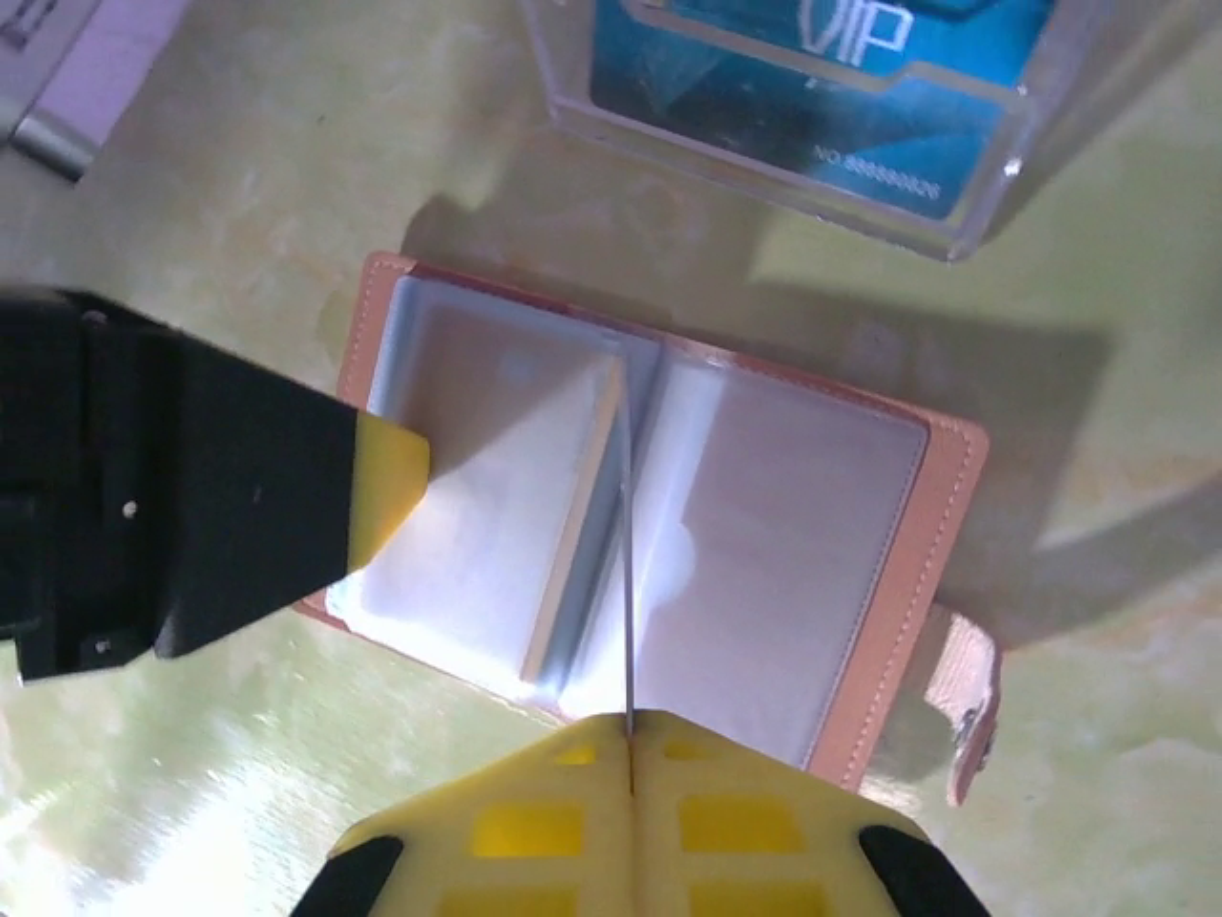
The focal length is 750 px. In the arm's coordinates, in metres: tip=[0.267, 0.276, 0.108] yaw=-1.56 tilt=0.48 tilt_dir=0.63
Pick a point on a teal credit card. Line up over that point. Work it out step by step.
Teal credit card: at (802, 67)
Going straight down, the gripper lands at: (730, 599)
Gap right in the image ≈ 0.018 m
Gap up in the image ≈ 0.111 m
Image right, in the arm's axes = (cos(yaw), sin(yaw)) = (cos(-1.56), sin(-1.56)) = (0.011, -1.000)
Image up, in the arm's axes = (-sin(yaw), cos(yaw)) = (1.000, 0.011)
Move = gap right × image right + gap up × image up = 0.018 × (0.011, -1.000) + 0.111 × (1.000, 0.011) = (0.111, -0.017) m
New position = tip + move = (0.267, 0.276) + (0.111, -0.017) = (0.378, 0.259) m
Length of the move = √(0.111² + (-0.017)²) = 0.112 m
Lined up before the move (within 0.02 m)? 0.112 ≥ 0.02, so no
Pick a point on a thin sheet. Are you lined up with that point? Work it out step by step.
Thin sheet: at (627, 554)
Going straight down, the gripper lands at: (730, 599)
Gap right in the image ≈ -0.025 m
Gap up in the image ≈ 0.010 m
Image right, in the arm's axes = (cos(yaw), sin(yaw)) = (cos(-1.56), sin(-1.56)) = (0.011, -1.000)
Image up, in the arm's axes = (-sin(yaw), cos(yaw)) = (1.000, 0.011)
Move = gap right × image right + gap up × image up = -0.025 × (0.011, -1.000) + 0.010 × (1.000, 0.011) = (0.010, 0.025) m
New position = tip + move = (0.267, 0.276) + (0.010, 0.025) = (0.277, 0.301) m
Length of the move = √(0.010² + 0.025²) = 0.027 m
Lined up (within 0.02 m)? 0.027 ≥ 0.02, so no
